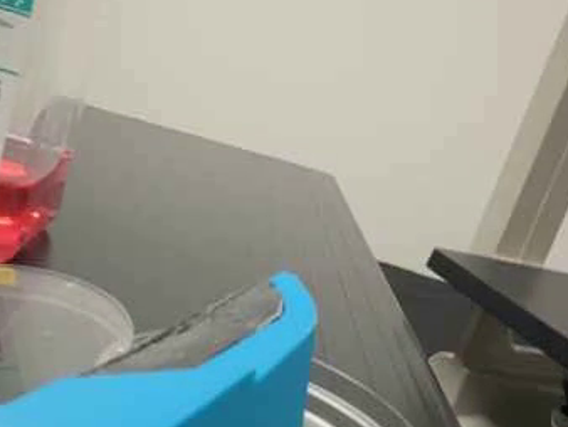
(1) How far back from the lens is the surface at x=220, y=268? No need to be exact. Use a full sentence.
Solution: Relative to the camera, the surface at x=220, y=268 sits at a depth of 30 centimeters.
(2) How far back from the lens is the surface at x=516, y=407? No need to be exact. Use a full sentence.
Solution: Relative to the camera, the surface at x=516, y=407 sits at a depth of 40 centimeters.
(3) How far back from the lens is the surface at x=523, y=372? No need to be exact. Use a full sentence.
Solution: Relative to the camera, the surface at x=523, y=372 sits at a depth of 42 centimeters.
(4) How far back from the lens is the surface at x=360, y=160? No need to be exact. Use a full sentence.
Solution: Relative to the camera, the surface at x=360, y=160 sits at a depth of 86 centimeters.
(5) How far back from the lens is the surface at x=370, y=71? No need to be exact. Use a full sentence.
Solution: Relative to the camera, the surface at x=370, y=71 sits at a depth of 84 centimeters.
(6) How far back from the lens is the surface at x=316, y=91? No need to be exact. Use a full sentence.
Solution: Relative to the camera, the surface at x=316, y=91 sits at a depth of 85 centimeters.
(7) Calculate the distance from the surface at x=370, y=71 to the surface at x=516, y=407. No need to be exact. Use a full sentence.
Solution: The actual distance between the surface at x=370, y=71 and the surface at x=516, y=407 is close to 51 centimeters.
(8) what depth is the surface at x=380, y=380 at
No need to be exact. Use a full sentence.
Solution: The camera's distance to the surface at x=380, y=380 comes out to 25 centimeters.
